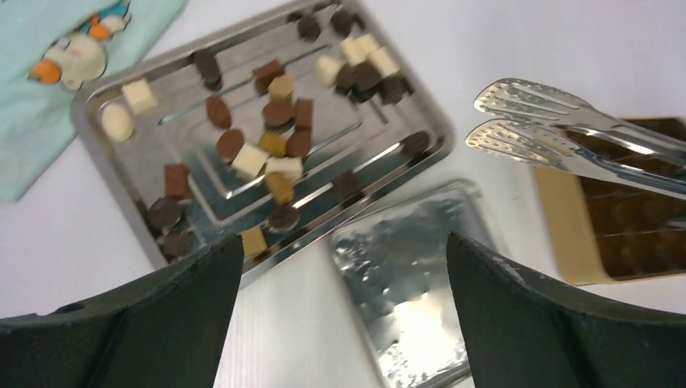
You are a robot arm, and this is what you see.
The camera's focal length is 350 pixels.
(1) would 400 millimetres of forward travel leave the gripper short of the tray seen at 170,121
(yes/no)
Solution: no
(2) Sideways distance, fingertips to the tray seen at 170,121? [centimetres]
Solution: 18.3 centimetres to the left
